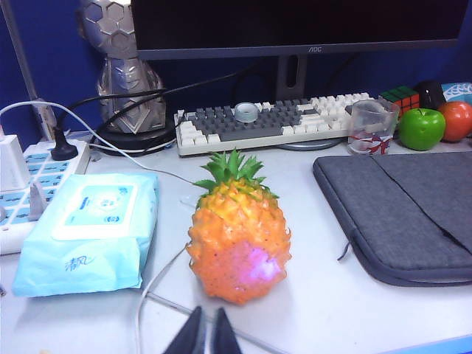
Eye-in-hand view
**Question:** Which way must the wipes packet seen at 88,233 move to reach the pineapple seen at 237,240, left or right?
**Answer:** right

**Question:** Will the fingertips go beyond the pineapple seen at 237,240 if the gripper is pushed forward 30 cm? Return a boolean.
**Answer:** true

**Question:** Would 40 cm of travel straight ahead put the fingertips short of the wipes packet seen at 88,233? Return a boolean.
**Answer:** false

